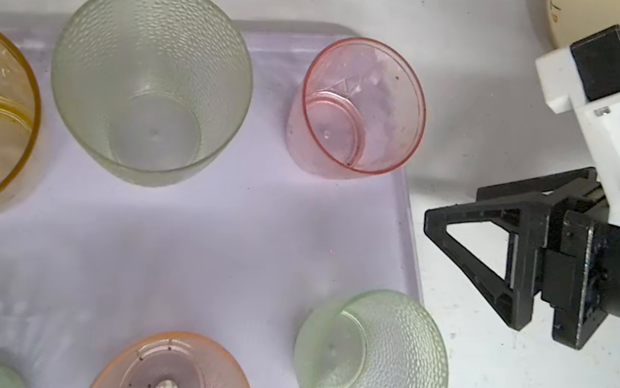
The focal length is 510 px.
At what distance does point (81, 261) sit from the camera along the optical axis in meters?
0.30

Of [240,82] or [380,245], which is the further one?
[380,245]

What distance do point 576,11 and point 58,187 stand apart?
0.43 m

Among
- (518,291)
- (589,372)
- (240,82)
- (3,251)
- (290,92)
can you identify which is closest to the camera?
(240,82)

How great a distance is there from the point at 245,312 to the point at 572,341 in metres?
0.18

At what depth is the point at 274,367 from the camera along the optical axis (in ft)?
1.08

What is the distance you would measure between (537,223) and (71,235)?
0.833 ft

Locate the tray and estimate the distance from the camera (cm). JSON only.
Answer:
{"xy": [164, 255], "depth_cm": 31.8}

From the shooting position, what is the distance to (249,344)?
32.6 cm

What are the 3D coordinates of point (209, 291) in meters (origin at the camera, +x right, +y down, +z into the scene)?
(-0.060, 0.053, 0.322)

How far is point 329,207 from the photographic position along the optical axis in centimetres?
35.0

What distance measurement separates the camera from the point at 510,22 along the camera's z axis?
0.42 meters

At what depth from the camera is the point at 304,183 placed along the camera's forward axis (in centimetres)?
34.7

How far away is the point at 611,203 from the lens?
0.839 ft

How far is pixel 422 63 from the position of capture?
38.8 centimetres

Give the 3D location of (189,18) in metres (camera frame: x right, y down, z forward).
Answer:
(-0.057, -0.078, 0.240)

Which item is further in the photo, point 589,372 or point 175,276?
point 589,372

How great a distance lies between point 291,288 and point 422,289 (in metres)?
0.09
